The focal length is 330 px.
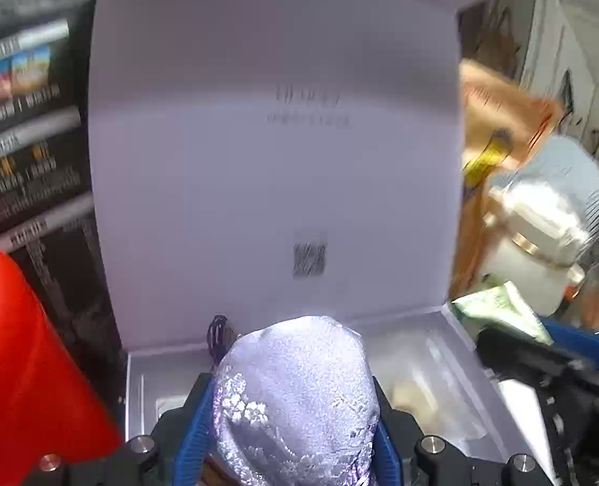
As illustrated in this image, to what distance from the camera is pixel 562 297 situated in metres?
0.203

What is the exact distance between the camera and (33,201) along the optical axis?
12.2 centimetres

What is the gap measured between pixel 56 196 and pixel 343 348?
0.153 meters

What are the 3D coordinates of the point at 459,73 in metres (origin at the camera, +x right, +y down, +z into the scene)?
(0.108, -0.121, 0.182)

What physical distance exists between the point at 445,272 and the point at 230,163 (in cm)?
16.2

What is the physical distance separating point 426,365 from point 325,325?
0.592 ft

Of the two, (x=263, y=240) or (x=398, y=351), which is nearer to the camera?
(x=263, y=240)

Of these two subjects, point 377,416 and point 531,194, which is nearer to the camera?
point 377,416

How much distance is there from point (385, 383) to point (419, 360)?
0.121ft

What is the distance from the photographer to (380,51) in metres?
0.163

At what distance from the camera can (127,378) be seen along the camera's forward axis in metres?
0.148

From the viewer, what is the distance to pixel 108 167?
0.136m

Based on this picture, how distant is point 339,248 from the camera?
184 millimetres

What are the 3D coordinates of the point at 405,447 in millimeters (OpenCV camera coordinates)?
(29, 52, 69)

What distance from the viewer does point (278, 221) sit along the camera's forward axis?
16.9 cm

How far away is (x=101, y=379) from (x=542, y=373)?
245 mm

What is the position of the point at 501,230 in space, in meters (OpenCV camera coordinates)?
(0.153, -0.015, 0.215)

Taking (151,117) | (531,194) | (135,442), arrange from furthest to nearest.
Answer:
(531,194)
(151,117)
(135,442)

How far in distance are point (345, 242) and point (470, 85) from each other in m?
0.166

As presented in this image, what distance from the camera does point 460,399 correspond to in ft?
0.644

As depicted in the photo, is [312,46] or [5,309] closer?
[5,309]

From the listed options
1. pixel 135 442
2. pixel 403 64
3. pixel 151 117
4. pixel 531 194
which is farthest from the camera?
pixel 531 194

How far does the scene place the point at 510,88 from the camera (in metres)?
0.178
